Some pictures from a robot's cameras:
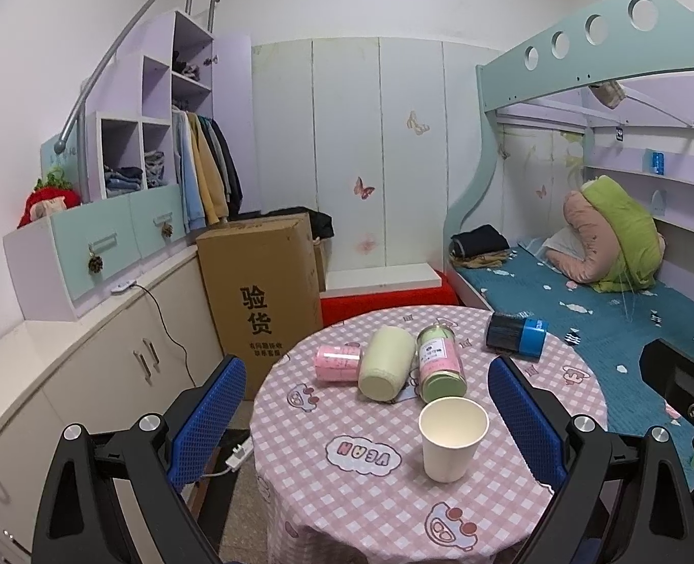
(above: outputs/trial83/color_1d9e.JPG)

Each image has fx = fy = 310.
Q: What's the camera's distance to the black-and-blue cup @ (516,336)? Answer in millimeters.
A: 483mm.
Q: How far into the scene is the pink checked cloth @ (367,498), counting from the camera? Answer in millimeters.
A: 295mm.
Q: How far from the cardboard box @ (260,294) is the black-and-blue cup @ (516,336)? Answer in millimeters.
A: 1018mm.
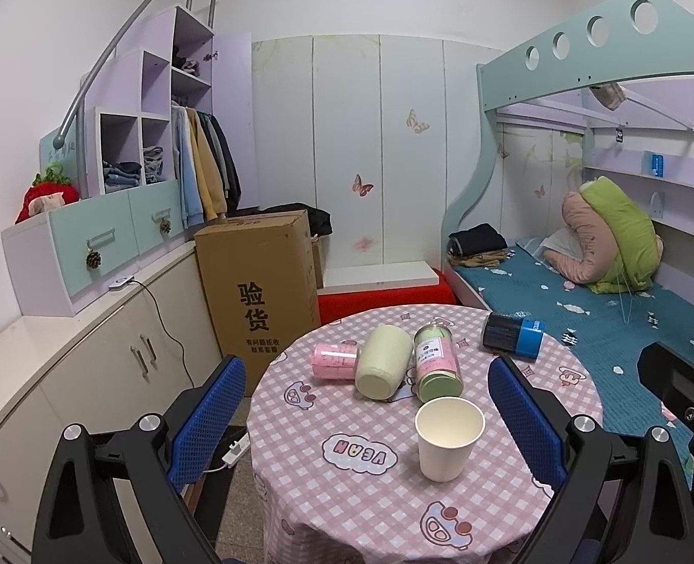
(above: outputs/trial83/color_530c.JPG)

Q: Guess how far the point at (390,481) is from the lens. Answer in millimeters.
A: 315mm.
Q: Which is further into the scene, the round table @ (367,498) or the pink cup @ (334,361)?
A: The pink cup.
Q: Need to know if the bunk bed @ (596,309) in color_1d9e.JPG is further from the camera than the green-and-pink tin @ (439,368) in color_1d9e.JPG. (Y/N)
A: Y.
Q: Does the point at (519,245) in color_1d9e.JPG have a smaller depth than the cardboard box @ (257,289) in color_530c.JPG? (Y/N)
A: N.
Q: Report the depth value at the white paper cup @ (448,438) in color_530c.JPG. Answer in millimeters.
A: 311mm.
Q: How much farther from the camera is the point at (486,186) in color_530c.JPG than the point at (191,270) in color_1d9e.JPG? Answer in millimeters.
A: 622mm.
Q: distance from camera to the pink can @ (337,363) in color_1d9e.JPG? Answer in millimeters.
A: 481mm.
